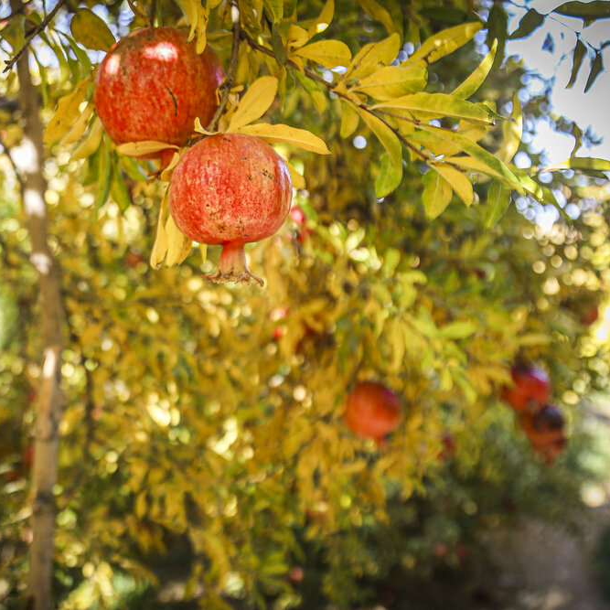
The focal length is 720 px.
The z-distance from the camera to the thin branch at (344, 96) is 20 inches.
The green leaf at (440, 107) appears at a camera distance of 20 inches.
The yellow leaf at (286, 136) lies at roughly 20 inches from the camera.
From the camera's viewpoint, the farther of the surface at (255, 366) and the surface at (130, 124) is the surface at (255, 366).
